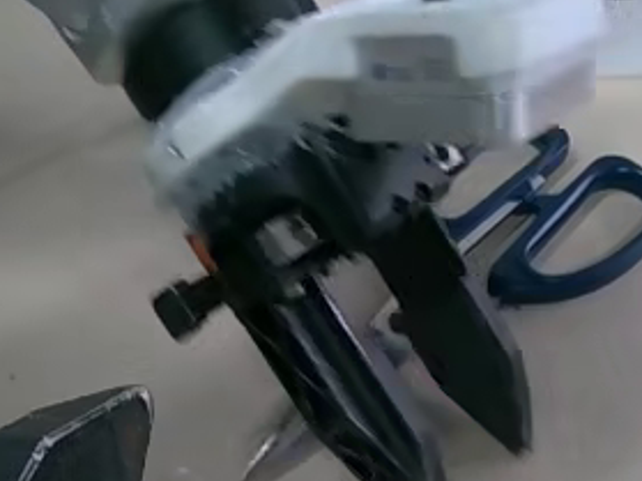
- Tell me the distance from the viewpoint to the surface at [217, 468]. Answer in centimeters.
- 24.0 centimetres
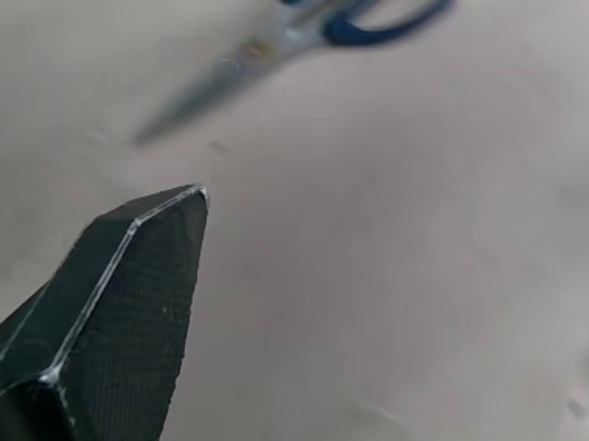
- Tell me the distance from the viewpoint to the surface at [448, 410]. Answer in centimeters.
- 20.9 centimetres
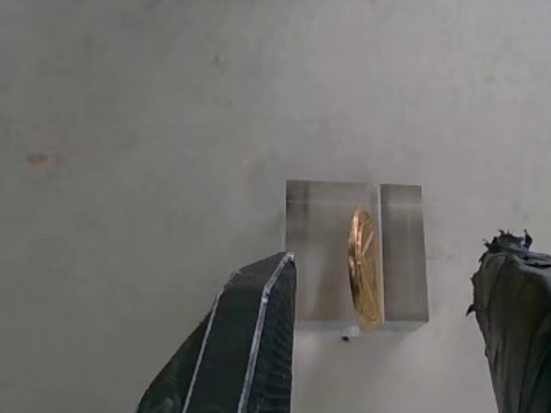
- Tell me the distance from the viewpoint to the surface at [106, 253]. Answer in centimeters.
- 12.6 centimetres
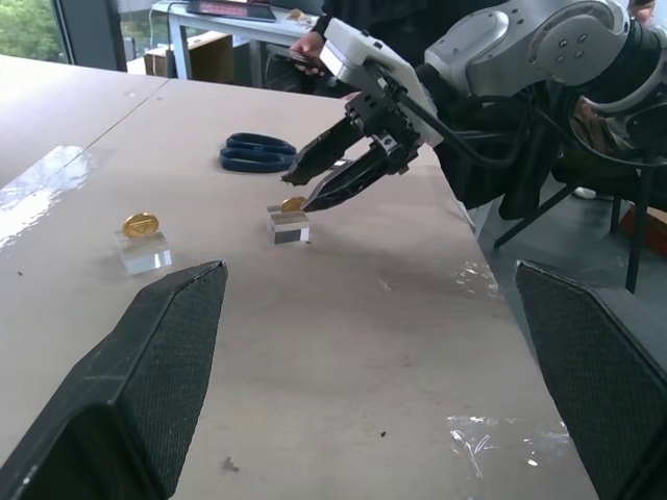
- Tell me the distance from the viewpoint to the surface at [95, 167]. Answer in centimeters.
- 37.8 centimetres
